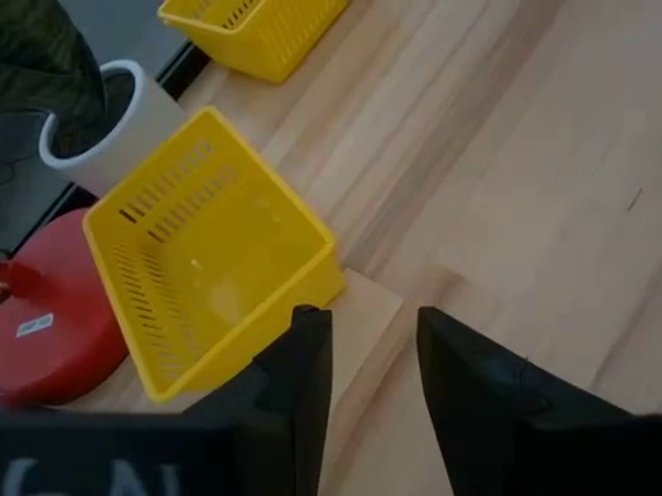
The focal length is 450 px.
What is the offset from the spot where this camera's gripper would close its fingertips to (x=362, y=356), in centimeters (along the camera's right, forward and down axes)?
(0.4, 12.6, 3.7)

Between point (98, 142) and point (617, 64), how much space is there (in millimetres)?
327

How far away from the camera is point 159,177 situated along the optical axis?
0.296 m

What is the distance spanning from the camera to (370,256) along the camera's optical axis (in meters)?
0.260

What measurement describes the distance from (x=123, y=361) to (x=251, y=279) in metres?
0.107

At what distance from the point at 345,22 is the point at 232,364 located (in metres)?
0.288

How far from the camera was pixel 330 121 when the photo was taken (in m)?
0.322

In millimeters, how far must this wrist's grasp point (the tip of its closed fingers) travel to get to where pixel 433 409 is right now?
24

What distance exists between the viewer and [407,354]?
22.6cm

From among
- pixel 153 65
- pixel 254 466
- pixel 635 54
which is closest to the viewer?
pixel 254 466

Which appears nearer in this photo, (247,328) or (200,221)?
(247,328)

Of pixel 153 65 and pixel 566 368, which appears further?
pixel 153 65

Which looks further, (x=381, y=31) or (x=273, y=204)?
(x=381, y=31)

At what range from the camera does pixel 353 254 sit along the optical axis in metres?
0.265

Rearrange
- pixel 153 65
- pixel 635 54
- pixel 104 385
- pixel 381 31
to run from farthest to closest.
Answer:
1. pixel 153 65
2. pixel 381 31
3. pixel 104 385
4. pixel 635 54

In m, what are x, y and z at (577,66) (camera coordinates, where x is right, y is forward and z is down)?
(0.147, 0.262, -0.108)

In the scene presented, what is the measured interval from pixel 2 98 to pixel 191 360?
7.21 inches

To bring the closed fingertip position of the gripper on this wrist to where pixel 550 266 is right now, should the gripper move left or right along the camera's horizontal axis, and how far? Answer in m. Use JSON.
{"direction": "right", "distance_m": 0.096}

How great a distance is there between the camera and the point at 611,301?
0.200 m

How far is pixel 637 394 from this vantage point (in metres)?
0.181

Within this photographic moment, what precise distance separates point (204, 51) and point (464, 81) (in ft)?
0.765

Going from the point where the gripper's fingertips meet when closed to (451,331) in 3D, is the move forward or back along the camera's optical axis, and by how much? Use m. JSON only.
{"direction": "back", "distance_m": 0.021}

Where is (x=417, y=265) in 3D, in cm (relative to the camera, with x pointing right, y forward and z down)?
(4.8, 24.6, 1.0)

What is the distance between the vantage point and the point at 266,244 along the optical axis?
291mm

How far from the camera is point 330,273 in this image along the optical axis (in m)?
0.224

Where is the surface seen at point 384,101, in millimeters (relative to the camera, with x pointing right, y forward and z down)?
(37, 311, -102)

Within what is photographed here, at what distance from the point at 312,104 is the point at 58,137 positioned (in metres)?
0.183
